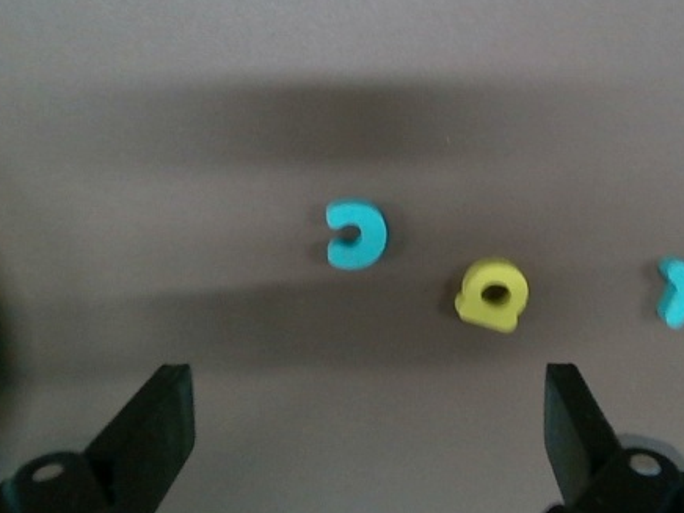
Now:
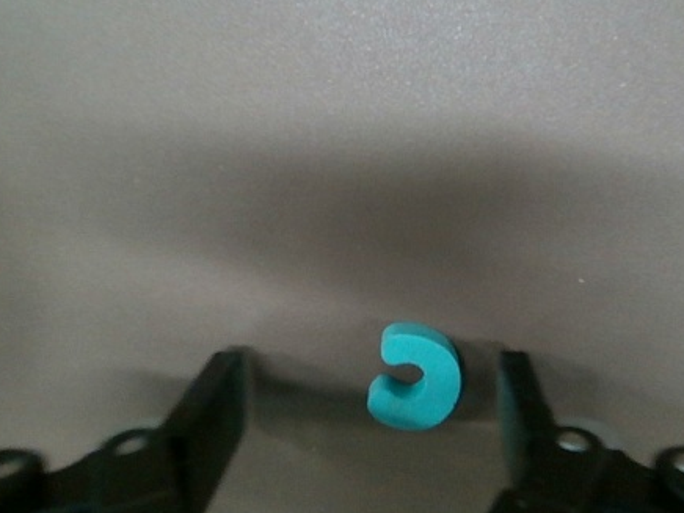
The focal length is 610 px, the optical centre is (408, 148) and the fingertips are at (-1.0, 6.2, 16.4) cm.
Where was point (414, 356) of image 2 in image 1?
[352, 220]
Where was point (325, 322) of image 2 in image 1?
[285, 206]
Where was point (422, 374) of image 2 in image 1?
[359, 231]
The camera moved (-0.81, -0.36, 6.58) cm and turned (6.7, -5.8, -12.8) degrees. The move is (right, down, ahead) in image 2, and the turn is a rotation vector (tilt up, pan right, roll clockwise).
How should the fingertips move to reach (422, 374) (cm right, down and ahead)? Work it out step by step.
Same point in image 1: (359, 231)
Lens distortion: small
Without the rotation = (359, 231) rotated by (-6.7, 5.8, 12.8) degrees = (395, 298)
Shift in y = 298 - 374 = -76 px
Pixels from centre = 298 - 148 = 150 px
Depth = (focal length * move down - pixels from centre * move ahead) / shift = (610 * (-0.36) - 150 * 6.58) / (-76) = (-219.6 - 987) / (-76) = -1206.6 / (-76) = 15.9 cm
Right of the camera = (x - centre x) * depth / focal length = (422 - 408) * 15.9 / 610 = 0.4 cm
Down from the camera = (y - centre y) * depth / focal length = (374 - 148) * 15.9 / 610 = 5.9 cm
From the fingertips = (right, down, depth) - fingertips = (0.4, 5.9, 15.9) - (-1.0, 6.2, 16.4) = (1.4, -0.3, -0.5) cm
Between the fingers? yes
